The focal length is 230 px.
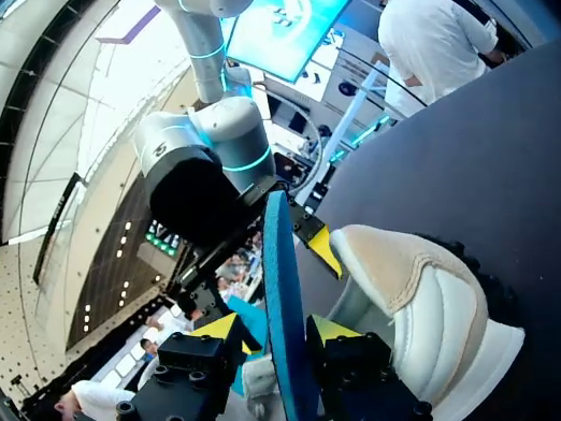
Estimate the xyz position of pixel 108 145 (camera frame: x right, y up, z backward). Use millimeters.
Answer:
(-4258, 1729, -4307)

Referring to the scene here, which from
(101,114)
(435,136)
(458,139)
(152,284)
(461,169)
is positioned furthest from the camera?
(152,284)

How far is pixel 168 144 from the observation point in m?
0.24

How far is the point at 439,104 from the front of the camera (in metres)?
0.30

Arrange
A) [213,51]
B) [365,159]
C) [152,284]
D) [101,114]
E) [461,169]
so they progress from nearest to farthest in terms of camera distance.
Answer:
[461,169] < [213,51] < [365,159] < [101,114] < [152,284]

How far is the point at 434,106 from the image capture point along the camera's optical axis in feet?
1.02

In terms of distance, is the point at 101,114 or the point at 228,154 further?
the point at 101,114

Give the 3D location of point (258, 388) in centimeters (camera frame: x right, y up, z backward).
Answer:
(-1.4, -11.8, -11.7)

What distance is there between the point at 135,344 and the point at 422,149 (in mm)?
7859

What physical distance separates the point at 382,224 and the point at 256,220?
0.21m

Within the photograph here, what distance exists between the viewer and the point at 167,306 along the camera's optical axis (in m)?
5.99

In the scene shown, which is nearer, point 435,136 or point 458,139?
point 458,139

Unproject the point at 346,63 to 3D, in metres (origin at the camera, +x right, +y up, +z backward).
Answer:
(1.021, 2.287, -2.884)

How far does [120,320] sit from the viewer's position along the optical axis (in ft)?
17.91

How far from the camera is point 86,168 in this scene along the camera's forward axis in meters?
4.24

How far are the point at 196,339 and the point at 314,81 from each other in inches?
179.57

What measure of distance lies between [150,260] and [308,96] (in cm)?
623.5

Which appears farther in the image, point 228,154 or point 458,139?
point 228,154

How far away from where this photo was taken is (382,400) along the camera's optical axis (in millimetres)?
46

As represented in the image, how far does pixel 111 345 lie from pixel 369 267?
309.82 inches

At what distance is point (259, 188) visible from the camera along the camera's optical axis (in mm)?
205

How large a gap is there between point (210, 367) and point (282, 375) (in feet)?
0.09

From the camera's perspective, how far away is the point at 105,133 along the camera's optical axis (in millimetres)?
4258
